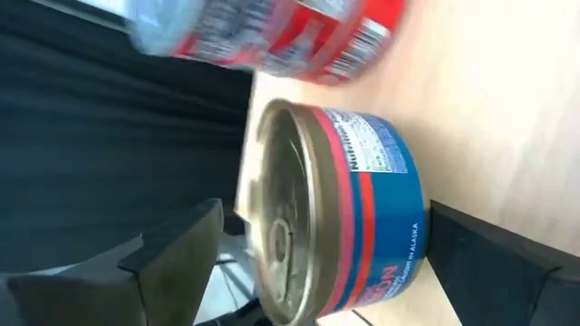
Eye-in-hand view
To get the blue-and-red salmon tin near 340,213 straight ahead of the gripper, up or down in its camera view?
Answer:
up
